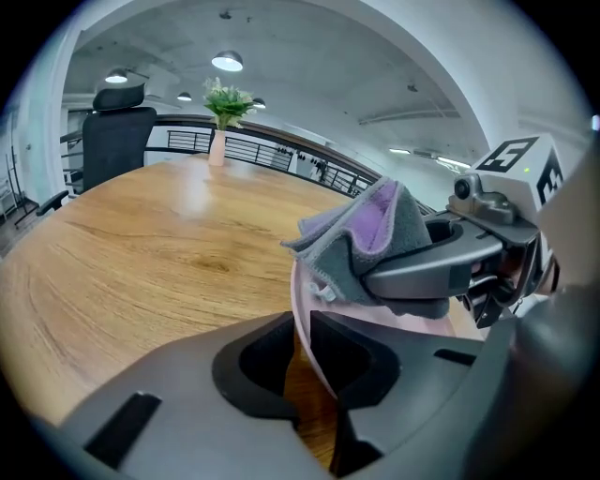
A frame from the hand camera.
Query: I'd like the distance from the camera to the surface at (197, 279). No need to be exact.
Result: 12 cm
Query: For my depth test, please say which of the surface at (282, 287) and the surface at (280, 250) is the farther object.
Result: The surface at (280, 250)
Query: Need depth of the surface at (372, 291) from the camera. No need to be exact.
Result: 10 cm
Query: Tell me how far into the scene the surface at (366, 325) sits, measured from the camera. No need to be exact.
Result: 7 cm
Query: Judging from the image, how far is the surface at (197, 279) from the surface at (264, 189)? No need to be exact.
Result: 33 cm
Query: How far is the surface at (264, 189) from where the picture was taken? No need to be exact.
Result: 39 cm
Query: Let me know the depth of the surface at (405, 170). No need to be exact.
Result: 438 cm
